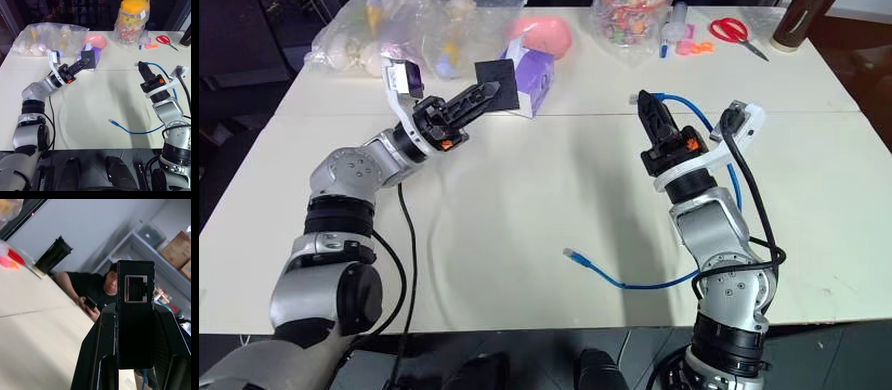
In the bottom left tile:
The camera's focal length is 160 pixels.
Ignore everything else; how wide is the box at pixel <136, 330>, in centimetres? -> 1.9 centimetres.
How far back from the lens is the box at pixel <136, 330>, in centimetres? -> 8.4 centimetres.
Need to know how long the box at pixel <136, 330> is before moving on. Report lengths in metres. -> 0.059 metres.
